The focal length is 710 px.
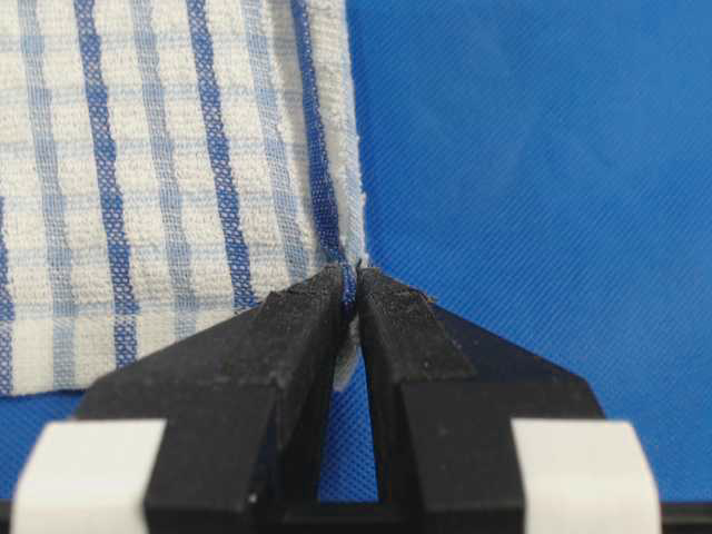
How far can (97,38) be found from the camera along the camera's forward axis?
176 mm

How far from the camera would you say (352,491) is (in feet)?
0.56

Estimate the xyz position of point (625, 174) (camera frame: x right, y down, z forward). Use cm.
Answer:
(7.6, -2.4, 19.0)

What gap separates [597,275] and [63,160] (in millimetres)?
137

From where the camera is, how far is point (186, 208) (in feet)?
0.57

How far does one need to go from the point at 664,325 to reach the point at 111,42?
159 mm

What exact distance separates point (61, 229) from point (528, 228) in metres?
0.12

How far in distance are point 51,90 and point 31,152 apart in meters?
0.02

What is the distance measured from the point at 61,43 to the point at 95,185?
37 mm

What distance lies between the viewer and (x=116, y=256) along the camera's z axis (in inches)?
6.71

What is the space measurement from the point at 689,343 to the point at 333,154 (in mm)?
105

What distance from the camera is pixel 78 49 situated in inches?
6.90

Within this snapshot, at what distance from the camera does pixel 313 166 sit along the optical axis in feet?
0.58

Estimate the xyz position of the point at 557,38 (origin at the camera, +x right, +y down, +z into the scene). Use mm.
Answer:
(58, -60, 190)

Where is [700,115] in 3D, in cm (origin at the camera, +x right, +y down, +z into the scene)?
(10.0, -4.1, 19.8)

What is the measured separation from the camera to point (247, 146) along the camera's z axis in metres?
0.17

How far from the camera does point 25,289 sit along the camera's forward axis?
0.17 meters

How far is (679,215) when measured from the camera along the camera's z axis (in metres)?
0.19
